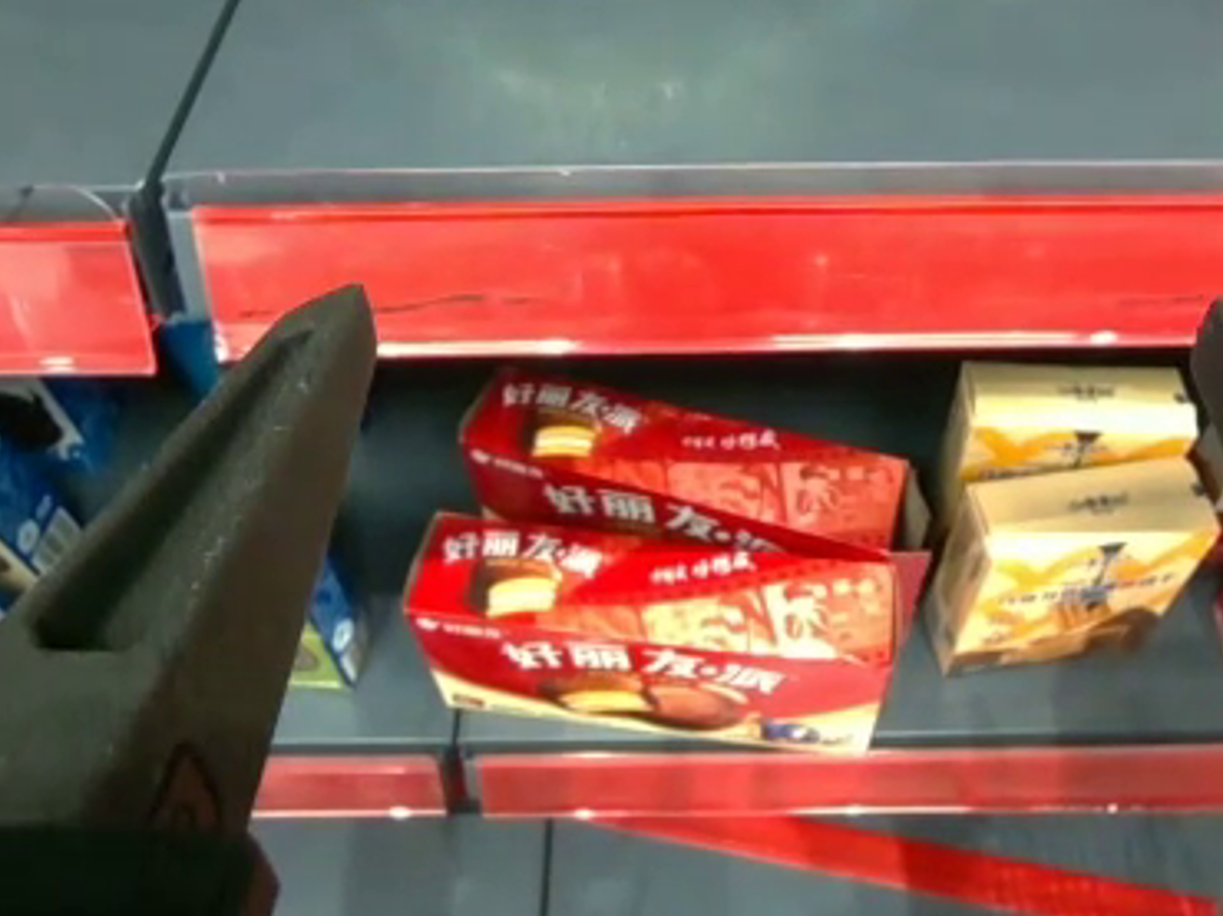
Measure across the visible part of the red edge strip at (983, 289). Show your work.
Actual size ≈ 4.3 cm
Edge pixels: (983, 199), (984, 345)
Size in pixels = √((984 - 983)² + (345 - 199)²) = 146 px
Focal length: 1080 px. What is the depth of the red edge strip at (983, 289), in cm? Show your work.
Distance from the camera = focal length · actual size / size in pixels = 1080 · 4.3 / 146 = 31.8 cm
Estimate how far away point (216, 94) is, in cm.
29.6
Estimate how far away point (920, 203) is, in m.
0.289
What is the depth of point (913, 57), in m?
0.317
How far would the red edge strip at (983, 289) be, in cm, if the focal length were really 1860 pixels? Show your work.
Distance from the camera = focal length · actual size / size in pixels = 1860 · 4.3 / 146 = 54.8 cm
